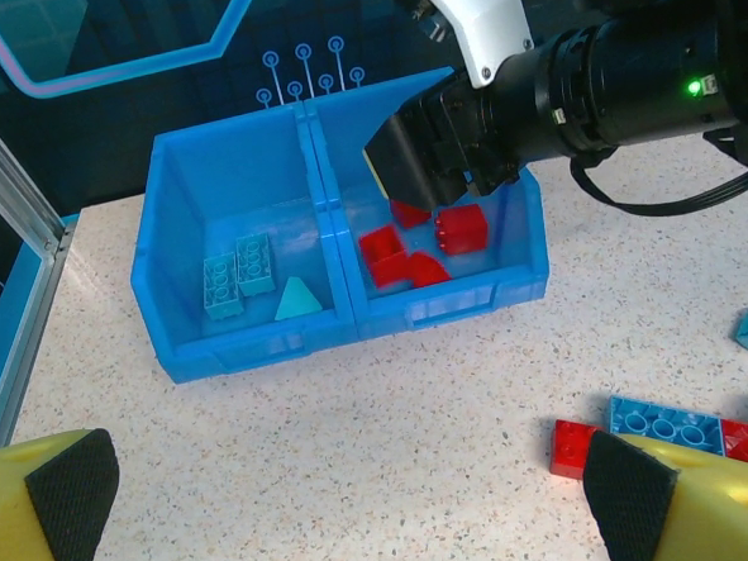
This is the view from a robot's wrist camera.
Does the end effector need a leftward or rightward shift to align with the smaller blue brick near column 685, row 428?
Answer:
Right.
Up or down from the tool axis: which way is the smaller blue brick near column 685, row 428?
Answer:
Down.
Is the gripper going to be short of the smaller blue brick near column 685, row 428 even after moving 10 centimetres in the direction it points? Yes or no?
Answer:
yes
